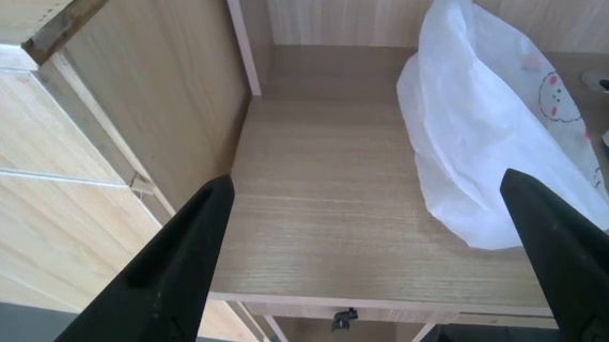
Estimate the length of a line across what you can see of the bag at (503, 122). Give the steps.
Real span ≈ 21.9 cm
Opposite edges: (415, 162), (568, 93)
Span in the image = √((568 − 415)² + (162 − 93)²) = 168 px
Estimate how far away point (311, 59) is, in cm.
61.5
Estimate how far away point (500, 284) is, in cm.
38.9
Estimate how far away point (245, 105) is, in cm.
56.1
